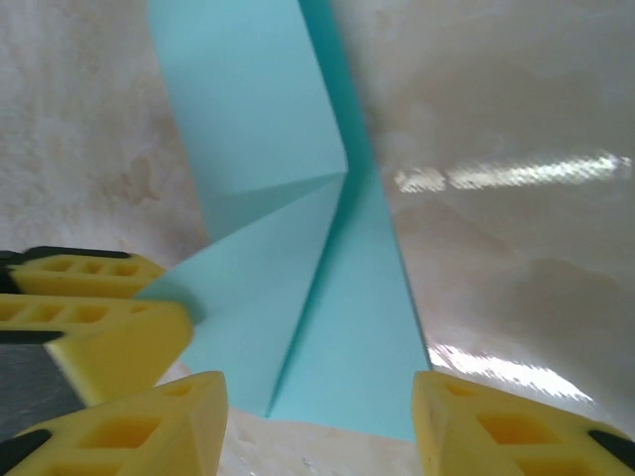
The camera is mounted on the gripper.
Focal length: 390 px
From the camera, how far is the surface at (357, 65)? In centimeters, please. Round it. approximately 12 centimetres
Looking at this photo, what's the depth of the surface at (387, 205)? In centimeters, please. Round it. approximately 12 centimetres
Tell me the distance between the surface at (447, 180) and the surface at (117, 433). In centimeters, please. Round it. approximately 10 centimetres
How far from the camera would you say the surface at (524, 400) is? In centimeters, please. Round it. approximately 7 centimetres
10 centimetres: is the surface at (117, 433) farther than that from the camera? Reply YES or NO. NO
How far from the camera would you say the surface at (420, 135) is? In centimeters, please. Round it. approximately 11 centimetres
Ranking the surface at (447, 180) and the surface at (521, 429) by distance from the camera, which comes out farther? the surface at (447, 180)
